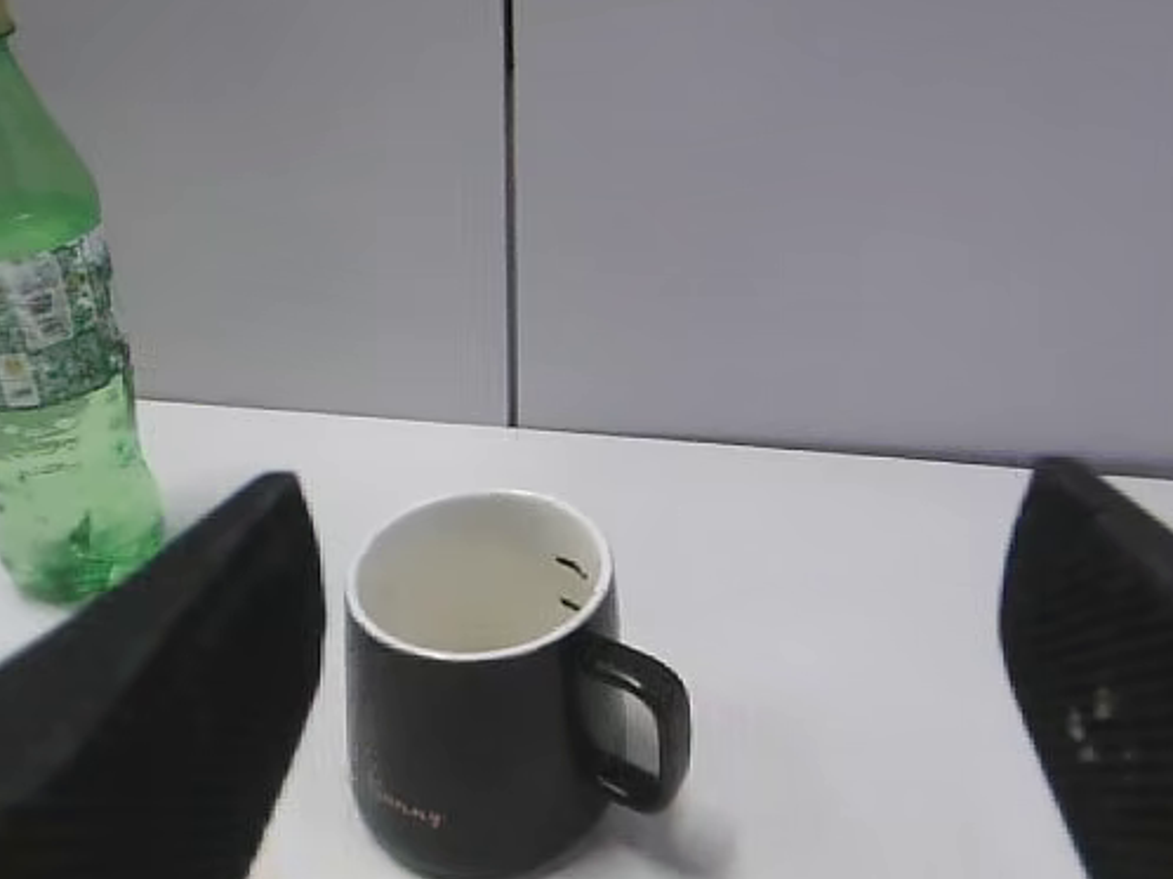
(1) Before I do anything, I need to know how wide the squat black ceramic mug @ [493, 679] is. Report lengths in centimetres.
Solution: about 9.0 centimetres
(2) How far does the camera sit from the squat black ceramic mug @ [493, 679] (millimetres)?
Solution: about 315 millimetres
